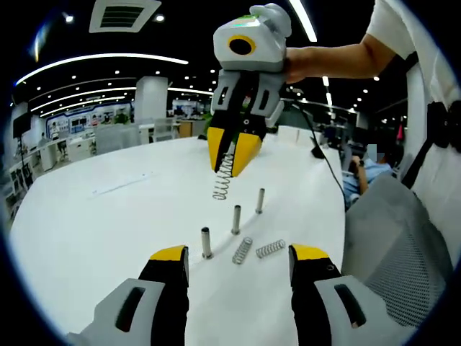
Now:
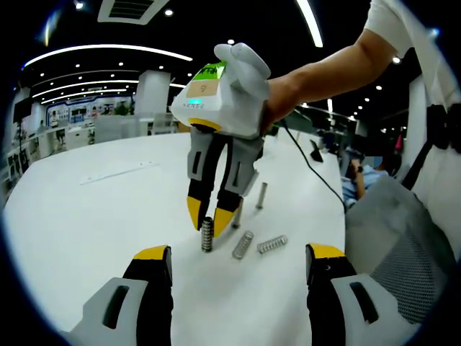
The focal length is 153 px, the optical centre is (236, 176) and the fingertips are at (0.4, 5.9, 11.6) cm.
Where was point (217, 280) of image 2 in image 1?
[217, 285]
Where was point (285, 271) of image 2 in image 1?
[283, 274]
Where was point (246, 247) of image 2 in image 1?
[245, 252]
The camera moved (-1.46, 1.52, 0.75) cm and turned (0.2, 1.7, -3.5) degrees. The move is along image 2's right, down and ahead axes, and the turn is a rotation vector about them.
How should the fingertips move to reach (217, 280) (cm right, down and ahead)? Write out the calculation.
Match in image 1: (217, 285)
Lens distortion: too large to triangulate
Depth ≈ 15.6 cm
Right of the camera ≈ -2.4 cm
Down from the camera ≈ 12.9 cm
From the fingertips = (right, down, depth) - fingertips = (-2.4, 12.9, 15.6) - (0.4, 5.9, 11.6) = (-2.8, 7.0, 4.0) cm
Between the fingers? no
